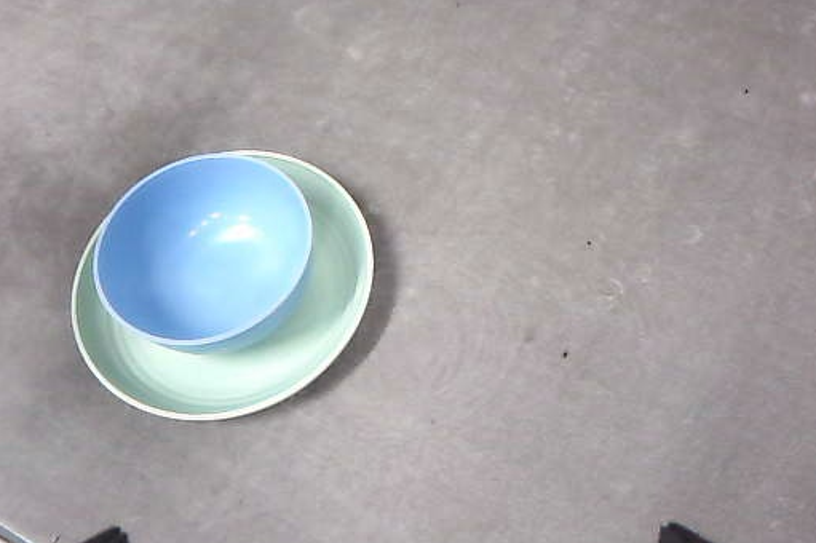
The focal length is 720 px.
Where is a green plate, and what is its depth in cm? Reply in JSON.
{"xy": [168, 382], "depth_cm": 46.7}
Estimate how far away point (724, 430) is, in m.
0.415
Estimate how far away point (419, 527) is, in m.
0.414
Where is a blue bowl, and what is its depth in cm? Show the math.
Pixel: (200, 259)
Endpoints: (164, 344), (242, 156)
Size in the image = √((242 - 164)² + (344 - 156)²) = 204 px
Actual size ≈ 13.0 cm
Distance = focal length × actual size / size in the image = 720 × 13.0 / 204 = 45.9 cm
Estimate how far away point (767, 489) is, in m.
0.400
